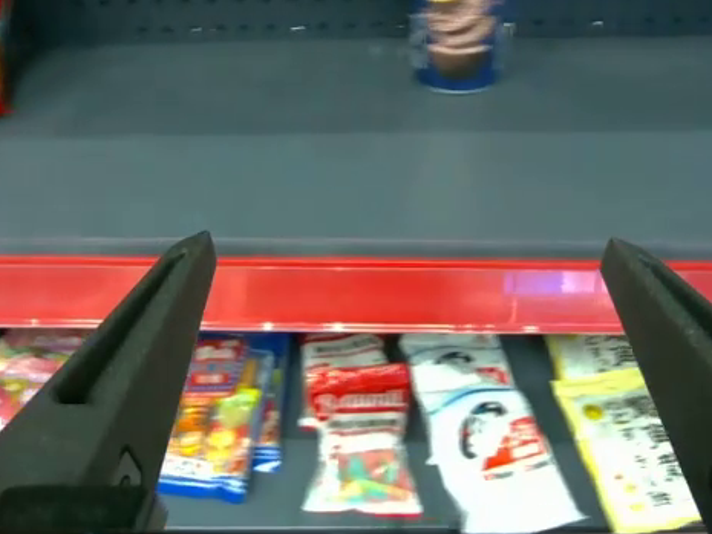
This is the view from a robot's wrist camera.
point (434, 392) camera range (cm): 56.9
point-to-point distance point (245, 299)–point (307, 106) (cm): 17.8
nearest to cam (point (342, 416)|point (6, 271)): point (6, 271)
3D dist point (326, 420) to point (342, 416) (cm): 1.8
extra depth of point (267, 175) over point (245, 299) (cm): 5.0
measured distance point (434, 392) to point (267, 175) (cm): 35.6
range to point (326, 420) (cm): 59.5
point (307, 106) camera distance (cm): 37.5
